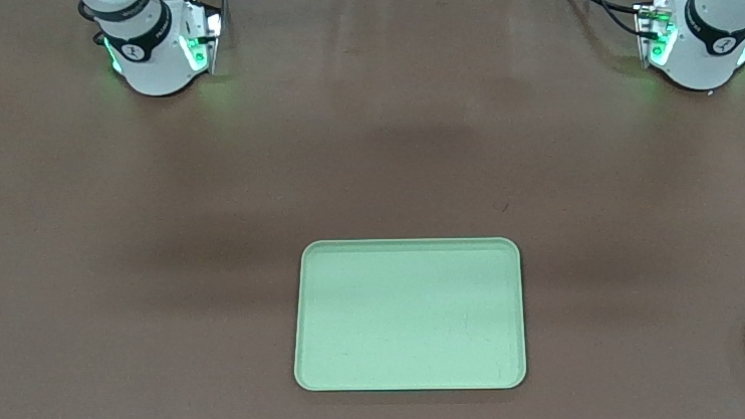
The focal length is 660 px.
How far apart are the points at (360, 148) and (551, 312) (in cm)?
47.4
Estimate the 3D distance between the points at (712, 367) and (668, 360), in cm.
7.1
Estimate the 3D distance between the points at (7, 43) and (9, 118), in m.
0.186
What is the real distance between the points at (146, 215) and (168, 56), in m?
0.303
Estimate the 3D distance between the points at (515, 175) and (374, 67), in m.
0.360
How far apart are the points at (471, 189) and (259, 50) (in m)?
0.529
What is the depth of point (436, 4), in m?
1.357
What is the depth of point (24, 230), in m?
1.209
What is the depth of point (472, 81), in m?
1.288
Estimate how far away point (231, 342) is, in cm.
113.0
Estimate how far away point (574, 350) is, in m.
1.106
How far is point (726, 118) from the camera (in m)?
1.260
